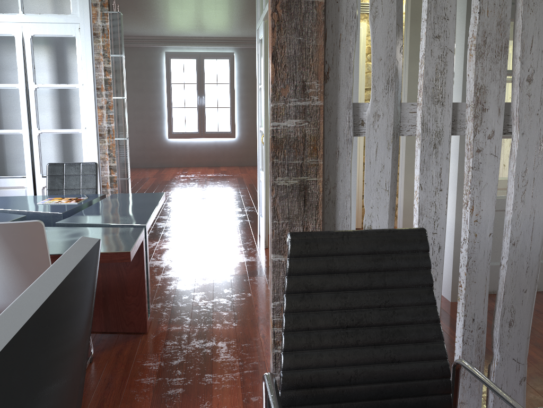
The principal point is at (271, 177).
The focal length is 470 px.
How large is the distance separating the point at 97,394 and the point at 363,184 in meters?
3.73

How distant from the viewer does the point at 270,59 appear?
1.55 m

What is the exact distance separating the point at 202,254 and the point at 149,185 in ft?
14.4

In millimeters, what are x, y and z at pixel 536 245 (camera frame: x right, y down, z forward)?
(1019, 258, 1802)

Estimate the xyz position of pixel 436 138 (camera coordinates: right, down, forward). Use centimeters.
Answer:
(60, -14, 169)

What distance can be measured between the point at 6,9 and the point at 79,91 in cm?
116

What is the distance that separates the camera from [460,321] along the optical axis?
1818mm

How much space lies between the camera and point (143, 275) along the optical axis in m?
2.86

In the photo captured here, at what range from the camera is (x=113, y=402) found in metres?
2.23

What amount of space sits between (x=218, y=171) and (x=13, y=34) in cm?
630

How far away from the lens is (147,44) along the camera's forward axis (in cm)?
1069

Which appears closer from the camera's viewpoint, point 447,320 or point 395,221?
point 447,320

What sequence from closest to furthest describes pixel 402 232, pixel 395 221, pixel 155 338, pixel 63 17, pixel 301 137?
pixel 402 232
pixel 301 137
pixel 155 338
pixel 63 17
pixel 395 221

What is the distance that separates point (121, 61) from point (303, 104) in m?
3.42

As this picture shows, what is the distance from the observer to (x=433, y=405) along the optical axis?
53.3 inches

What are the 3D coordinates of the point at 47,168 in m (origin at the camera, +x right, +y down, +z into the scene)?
(-1.94, -0.08, 4.06)

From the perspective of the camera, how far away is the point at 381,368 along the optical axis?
52.1 inches

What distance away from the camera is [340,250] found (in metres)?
1.35

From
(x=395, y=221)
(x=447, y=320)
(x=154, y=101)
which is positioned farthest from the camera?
(x=154, y=101)

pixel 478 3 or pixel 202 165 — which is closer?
pixel 478 3

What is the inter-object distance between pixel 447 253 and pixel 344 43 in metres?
2.30

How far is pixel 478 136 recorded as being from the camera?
5.61 feet

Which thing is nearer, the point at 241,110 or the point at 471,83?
the point at 471,83
